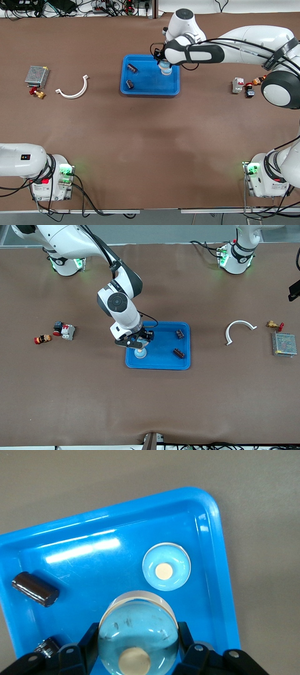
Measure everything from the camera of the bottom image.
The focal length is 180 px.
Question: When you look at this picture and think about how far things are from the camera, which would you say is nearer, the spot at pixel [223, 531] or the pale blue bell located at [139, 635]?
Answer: The pale blue bell located at [139, 635].

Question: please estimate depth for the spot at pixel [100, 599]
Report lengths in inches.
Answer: 10.7 inches or so.

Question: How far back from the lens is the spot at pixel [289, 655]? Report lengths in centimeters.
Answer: 23.8 centimeters, roughly.

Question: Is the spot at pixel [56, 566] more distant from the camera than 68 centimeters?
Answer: Nope.

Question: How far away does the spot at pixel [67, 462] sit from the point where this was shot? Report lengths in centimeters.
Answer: Maybe 25.5 centimeters.

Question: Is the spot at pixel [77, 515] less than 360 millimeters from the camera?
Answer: Yep.

